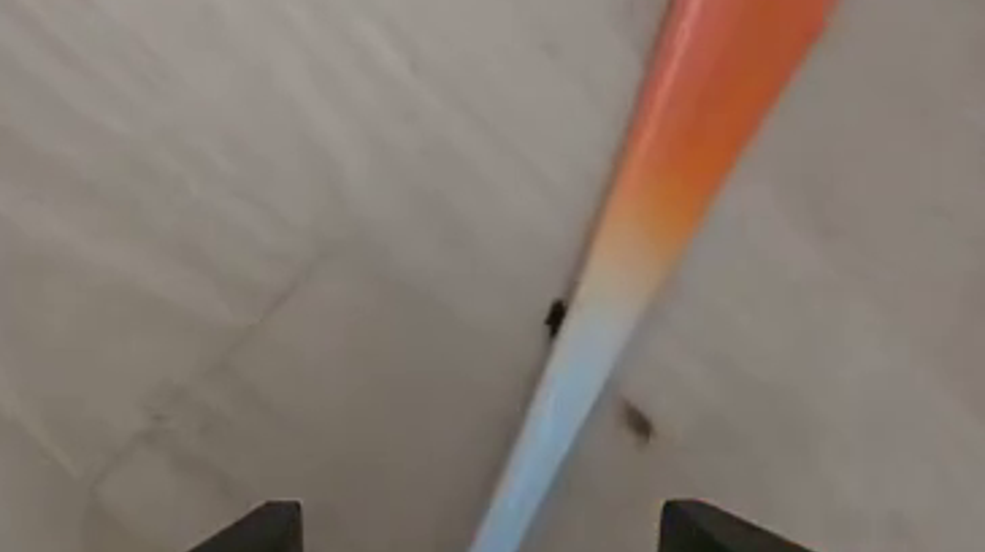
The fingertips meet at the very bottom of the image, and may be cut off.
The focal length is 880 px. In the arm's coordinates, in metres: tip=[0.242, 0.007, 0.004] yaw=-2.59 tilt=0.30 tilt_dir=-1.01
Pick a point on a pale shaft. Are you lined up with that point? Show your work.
Pale shaft: at (539, 477)
Spot straight below the gripper: (471, 510)
Error right in the picture ≈ 0.010 m
Error up in the picture ≈ 0.005 m
Picture right, in the arm's axes = (cos(yaw), sin(yaw)) = (cos(-2.59), sin(-2.59)) = (-0.852, -0.524)
Picture up, in the arm's axes = (-sin(yaw), cos(yaw)) = (0.524, -0.852)
Move = error right * picture right + error up * picture up = 0.010 * (-0.852, -0.524) + 0.005 * (0.524, -0.852) = (-0.006, -0.010) m
Goal = tip + move = (0.242, 0.007) + (-0.006, -0.010) = (0.236, -0.003) m
Length of the move = sqrt((-0.006)^2 + (-0.010)^2) = 0.012 m
Lined up (within 0.02 m)? 0.012 < 0.02, so yes
